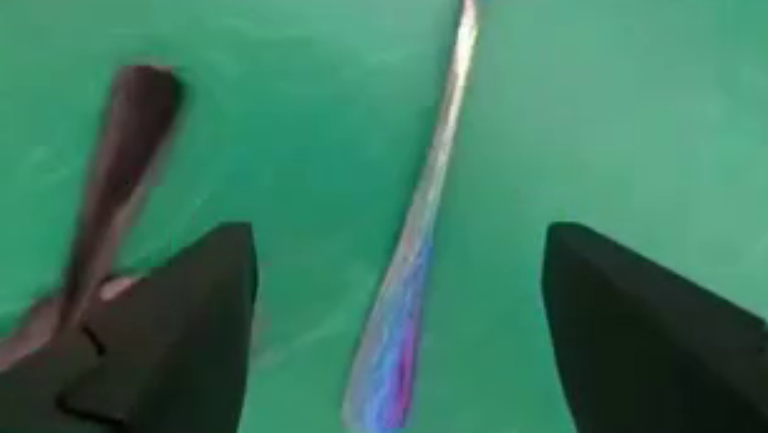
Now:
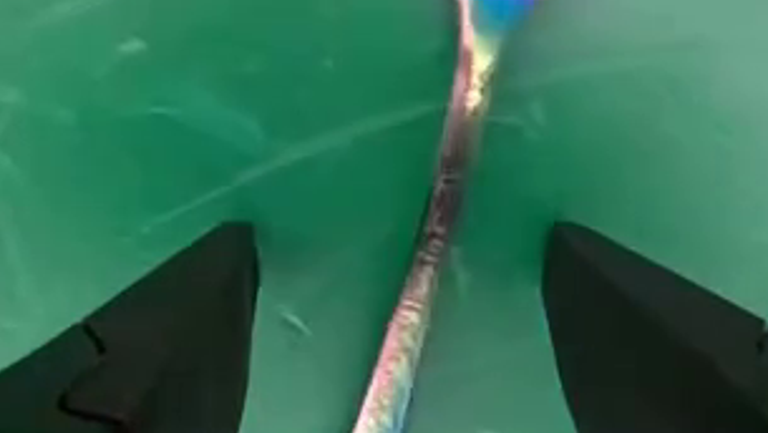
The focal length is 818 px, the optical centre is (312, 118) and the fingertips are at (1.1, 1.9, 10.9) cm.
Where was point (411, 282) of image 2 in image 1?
[440, 133]
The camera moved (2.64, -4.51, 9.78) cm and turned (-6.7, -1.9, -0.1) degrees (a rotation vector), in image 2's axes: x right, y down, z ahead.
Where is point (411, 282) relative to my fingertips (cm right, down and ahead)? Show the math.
Match in image 1: (440, 133)
Lens distortion: small
Without the rotation = (440, 133) rotated by (6.7, 1.9, 0.1) degrees = (469, 37)
Parallax in y = 37 - 282 = -245 px
Pixels from centre = 37 - 118 = -81 px
Depth = (focal length * move down - pixels from centre * move ahead) / parallax = (818 * (-4.51) - (-81) * 9.78) / (-245) = (-3689.18 - (-792.18)) / (-245) = -2897 / (-245) = 11.8 cm
Right of the camera = (x - centre x) * depth / focal length = (411 - 312) * 11.8 / 818 = 1.4 cm
Down from the camera = (y - centre y) * depth / focal length = (282 - 118) * 11.8 / 818 = 2.4 cm
From the fingertips = (right, down, depth) - fingertips = (1.4, 2.4, 11.8) - (1.1, 1.9, 10.9) = (0.3, 0.5, 0.9) cm
If I closed now, would that point be between the fingertips? maybe
